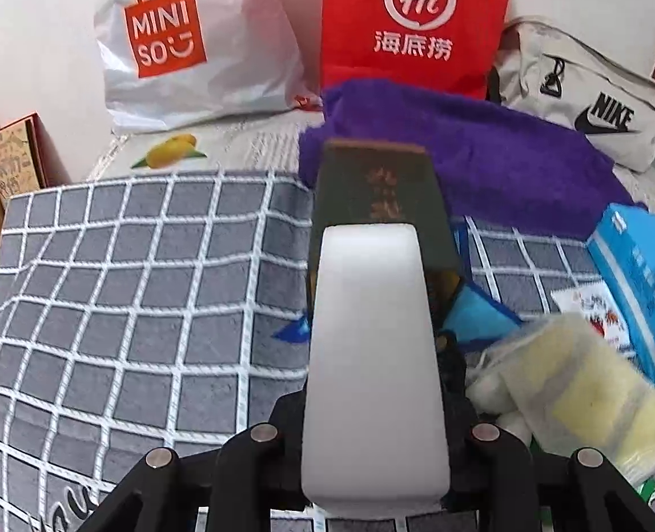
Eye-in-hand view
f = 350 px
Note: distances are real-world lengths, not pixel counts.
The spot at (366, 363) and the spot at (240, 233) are 0.190 meters apart.
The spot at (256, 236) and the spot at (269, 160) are 0.122 meters apart.
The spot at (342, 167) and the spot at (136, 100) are 0.300 meters apart.
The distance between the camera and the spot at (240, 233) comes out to 0.247 meters.
